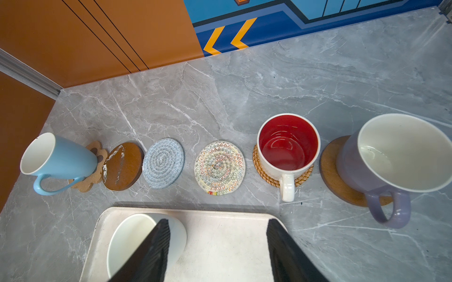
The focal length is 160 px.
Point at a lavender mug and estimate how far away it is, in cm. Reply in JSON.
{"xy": [394, 159], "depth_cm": 23.2}
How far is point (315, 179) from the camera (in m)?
0.276
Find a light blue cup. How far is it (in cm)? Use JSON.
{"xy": [55, 158], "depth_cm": 31.4}
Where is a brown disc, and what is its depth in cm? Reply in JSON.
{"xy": [124, 160], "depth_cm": 38.2}
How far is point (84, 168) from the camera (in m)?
0.370
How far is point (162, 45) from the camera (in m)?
0.468
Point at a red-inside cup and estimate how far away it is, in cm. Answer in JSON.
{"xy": [289, 138], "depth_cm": 29.4}
